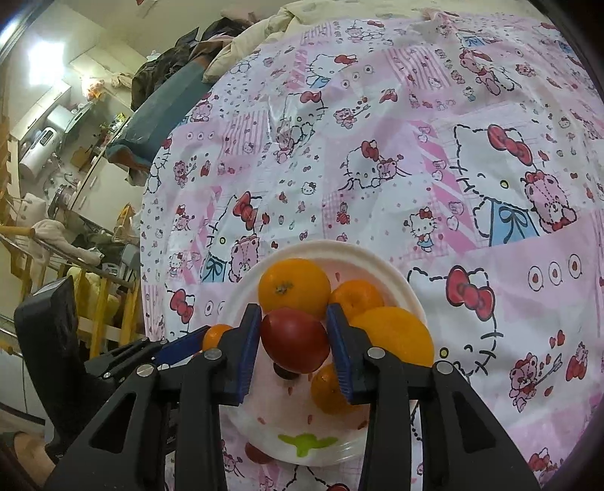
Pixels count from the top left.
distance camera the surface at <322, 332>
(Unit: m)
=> Maybe 0.112 meters.
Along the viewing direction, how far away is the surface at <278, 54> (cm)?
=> 40.8 centimeters or so.
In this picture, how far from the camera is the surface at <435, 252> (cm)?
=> Looks like 15.9 centimeters.
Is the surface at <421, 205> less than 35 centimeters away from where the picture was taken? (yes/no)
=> Yes.
